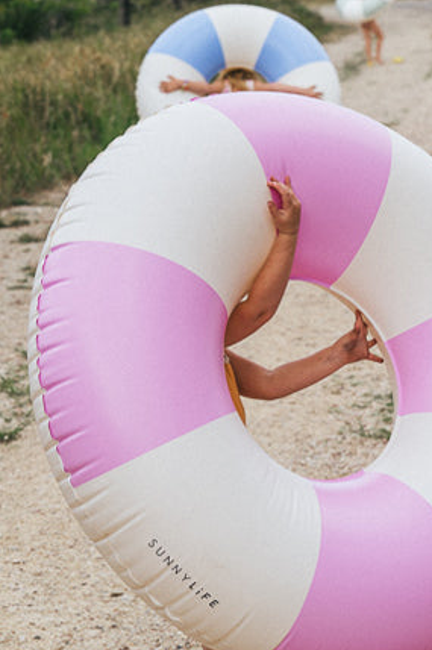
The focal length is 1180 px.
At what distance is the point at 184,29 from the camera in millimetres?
7766

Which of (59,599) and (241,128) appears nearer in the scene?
(241,128)

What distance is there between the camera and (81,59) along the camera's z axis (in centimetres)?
1202

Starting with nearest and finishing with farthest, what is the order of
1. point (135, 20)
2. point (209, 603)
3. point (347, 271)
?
point (209, 603) < point (347, 271) < point (135, 20)

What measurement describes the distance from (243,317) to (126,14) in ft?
65.2

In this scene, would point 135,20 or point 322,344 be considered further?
point 135,20

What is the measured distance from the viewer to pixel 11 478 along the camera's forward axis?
15.5 feet

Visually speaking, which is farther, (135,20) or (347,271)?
(135,20)

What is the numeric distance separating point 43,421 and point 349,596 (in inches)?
26.8

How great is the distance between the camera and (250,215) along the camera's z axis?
249 cm

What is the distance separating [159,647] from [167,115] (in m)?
1.62

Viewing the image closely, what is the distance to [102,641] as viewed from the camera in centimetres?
346

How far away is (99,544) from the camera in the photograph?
2.30 metres

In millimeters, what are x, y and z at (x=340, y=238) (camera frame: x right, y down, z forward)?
(278, -193, 2627)

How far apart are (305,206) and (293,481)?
2.00ft

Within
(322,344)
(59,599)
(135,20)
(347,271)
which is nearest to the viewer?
(347,271)

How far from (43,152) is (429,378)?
24.9 ft

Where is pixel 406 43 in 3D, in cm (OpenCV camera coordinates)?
(313, -463, 1911)

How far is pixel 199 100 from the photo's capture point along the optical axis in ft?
8.90

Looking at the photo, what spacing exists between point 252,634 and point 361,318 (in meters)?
0.82

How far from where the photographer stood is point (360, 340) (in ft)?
9.03

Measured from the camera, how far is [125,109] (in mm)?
10553

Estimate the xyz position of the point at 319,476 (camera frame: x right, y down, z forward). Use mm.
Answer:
(388, 567, 4442)
